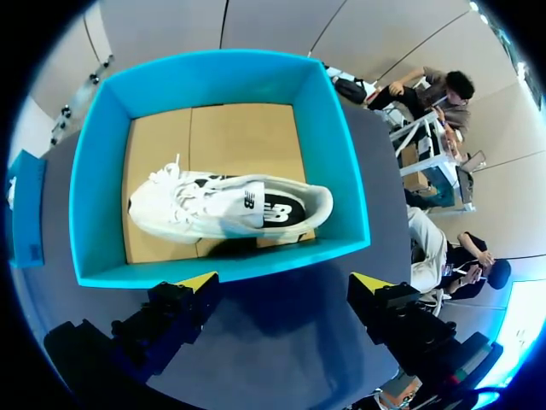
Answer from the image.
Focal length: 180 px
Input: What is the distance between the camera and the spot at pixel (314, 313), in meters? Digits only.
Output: 0.314
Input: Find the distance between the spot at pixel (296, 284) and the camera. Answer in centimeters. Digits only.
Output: 31.0
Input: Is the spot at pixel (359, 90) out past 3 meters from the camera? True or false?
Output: false
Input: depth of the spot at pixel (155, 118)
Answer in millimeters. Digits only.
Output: 253
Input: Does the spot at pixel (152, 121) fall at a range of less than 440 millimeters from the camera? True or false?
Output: true
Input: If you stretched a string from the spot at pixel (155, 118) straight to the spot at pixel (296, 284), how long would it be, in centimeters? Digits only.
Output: 42.6
